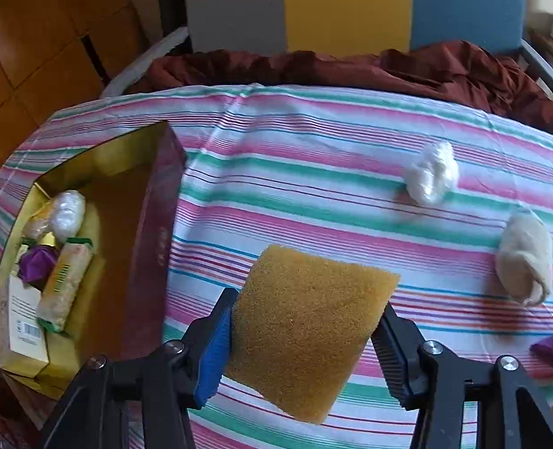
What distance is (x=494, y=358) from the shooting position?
0.456 feet

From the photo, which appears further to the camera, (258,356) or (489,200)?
(489,200)

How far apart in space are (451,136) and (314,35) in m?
0.659

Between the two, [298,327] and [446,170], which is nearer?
[298,327]

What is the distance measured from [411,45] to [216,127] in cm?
68.4

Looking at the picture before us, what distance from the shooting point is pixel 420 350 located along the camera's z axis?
0.070m

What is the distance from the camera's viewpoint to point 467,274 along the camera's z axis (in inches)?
7.08

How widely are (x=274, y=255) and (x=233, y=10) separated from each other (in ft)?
3.084

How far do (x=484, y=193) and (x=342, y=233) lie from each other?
0.508 feet

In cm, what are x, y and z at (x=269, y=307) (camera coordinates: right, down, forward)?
(-0.3, 3.2, 10.1)

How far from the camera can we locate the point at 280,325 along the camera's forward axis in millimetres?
98

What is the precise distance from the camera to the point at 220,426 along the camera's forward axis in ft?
0.498

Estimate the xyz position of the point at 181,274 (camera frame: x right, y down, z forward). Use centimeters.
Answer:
(-8.1, 4.2, 22.2)

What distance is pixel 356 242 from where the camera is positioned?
0.213 meters

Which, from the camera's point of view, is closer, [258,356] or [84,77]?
[258,356]

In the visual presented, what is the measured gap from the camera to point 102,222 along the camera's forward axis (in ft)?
0.914

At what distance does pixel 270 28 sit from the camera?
2.368 ft
